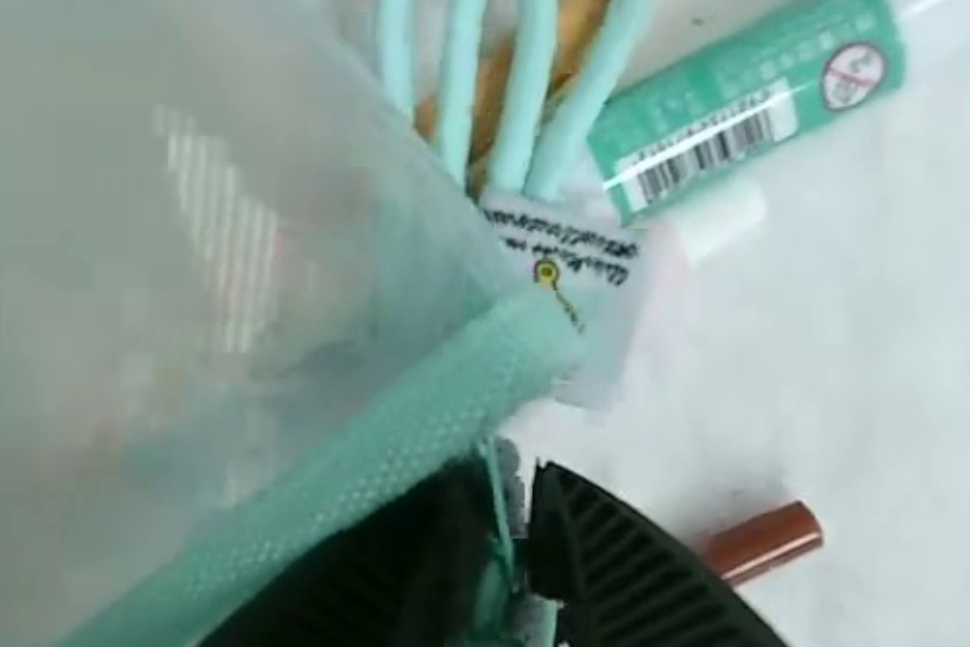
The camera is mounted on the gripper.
Input: Can you tell how far the round red-ringed sign is from the camera?
A. 0.15 meters
B. 0.08 meters
Output: A
Input: please estimate depth for the pouch
A. 0.15 meters
B. 0.02 meters
C. 0.03 meters
D. 0.07 meters
Output: A
Input: What is the distance between the barcode at (701, 150) and the pouch at (159, 237), measured point to point?
A. 0.25 meters
B. 0.06 meters
C. 0.10 meters
D. 0.16 meters
Output: C
